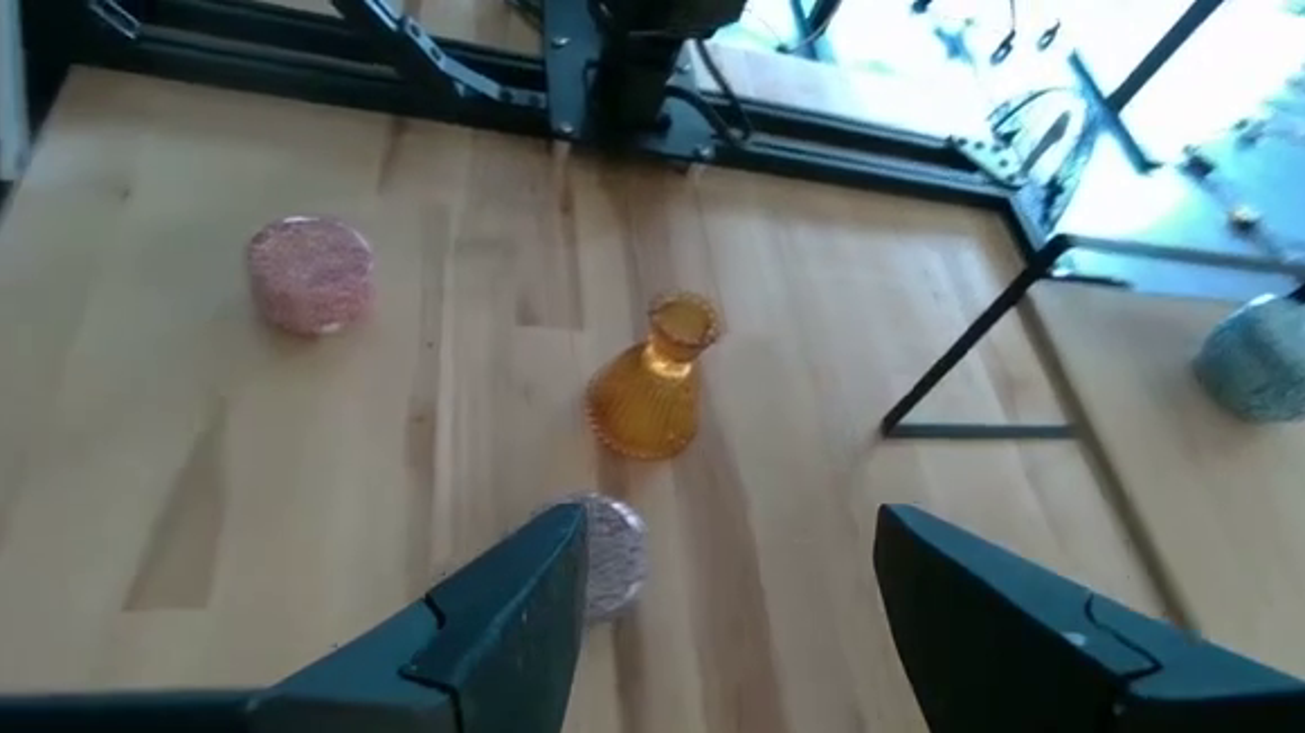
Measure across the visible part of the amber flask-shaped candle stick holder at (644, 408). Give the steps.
True size: about 5.2 cm
Edges: (611, 362), (698, 384)
Size in pixels = sqrt((698 - 611)^2 + (384 - 362)^2) = 90 px
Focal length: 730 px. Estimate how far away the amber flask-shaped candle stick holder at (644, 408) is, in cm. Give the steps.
Depth = focal length * true size / size in pixels = 730 * 5.2 / 90 = 42.2 cm
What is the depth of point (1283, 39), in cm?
346.5
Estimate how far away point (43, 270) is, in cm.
37.8
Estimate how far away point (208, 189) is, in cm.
43.5
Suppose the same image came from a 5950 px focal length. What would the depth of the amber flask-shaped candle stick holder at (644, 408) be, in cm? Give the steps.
Depth = focal length * true size / size in pixels = 5950 * 5.2 / 90 = 343.8 cm
